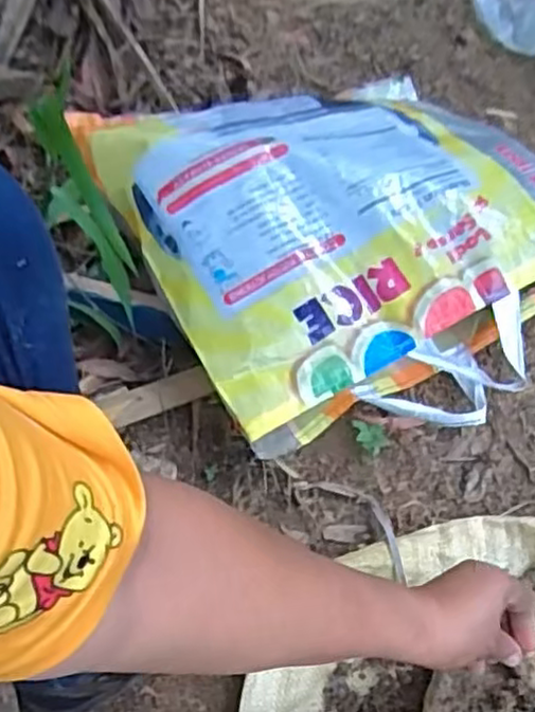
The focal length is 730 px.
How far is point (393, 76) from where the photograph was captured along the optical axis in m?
0.945

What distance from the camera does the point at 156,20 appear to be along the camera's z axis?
101.2cm

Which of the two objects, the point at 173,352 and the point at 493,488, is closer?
the point at 493,488

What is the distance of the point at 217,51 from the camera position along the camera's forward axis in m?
0.998

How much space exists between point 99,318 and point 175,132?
0.185 meters

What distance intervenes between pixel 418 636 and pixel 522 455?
318 millimetres

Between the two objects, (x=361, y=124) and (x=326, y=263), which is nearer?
(x=326, y=263)

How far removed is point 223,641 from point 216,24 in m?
0.873

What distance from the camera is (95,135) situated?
2.425 ft

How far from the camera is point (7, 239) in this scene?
0.303 m

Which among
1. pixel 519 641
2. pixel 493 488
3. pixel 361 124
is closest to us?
pixel 519 641

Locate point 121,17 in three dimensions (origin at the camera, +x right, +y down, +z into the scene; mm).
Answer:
(-169, -392, 1006)

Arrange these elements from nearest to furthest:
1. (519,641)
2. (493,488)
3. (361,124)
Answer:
(519,641) → (493,488) → (361,124)

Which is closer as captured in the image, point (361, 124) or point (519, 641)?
point (519, 641)

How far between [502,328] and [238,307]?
0.242 metres

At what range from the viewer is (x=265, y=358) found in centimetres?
65.1

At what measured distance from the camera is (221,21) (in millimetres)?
1024

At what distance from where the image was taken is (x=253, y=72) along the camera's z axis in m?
0.972

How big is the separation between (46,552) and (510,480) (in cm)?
51.5

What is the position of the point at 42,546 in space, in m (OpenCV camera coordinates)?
(-0.077, 0.068, 0.253)

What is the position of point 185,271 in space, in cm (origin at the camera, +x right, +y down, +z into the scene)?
(-6.9, -6.6, 68.1)

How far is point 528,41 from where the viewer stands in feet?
3.250

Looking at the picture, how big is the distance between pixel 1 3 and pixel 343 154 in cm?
56.9
